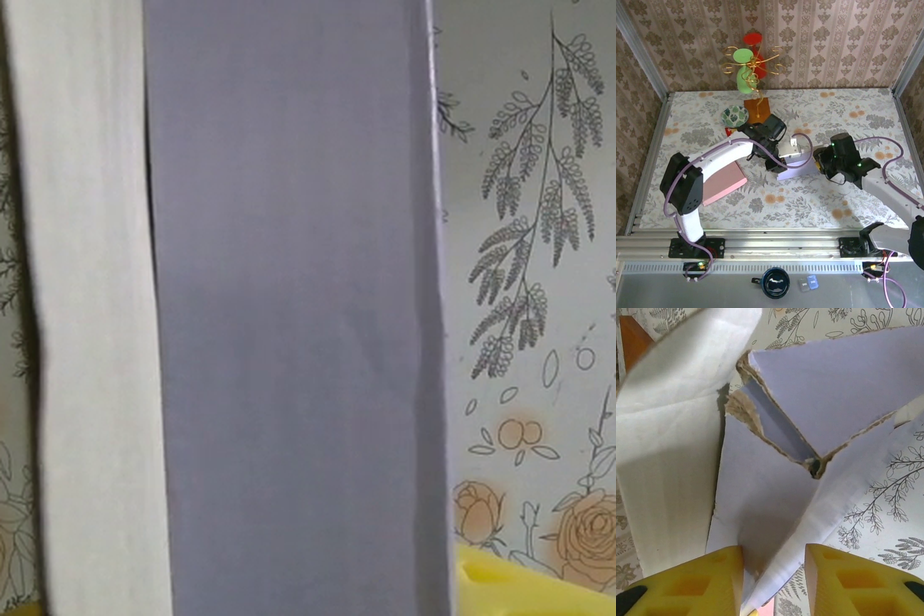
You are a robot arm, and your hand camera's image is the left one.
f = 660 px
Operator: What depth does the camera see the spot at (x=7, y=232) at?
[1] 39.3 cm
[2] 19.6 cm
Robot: 2
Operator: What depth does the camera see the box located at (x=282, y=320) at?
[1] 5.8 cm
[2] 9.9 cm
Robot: 1
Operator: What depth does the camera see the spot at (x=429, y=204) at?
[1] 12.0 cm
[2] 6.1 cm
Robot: 2
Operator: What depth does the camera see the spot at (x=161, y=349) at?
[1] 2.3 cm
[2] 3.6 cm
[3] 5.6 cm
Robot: 3
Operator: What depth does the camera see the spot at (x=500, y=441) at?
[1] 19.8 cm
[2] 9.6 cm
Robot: 1
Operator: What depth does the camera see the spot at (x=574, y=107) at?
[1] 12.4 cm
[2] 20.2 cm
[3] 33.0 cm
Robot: 2
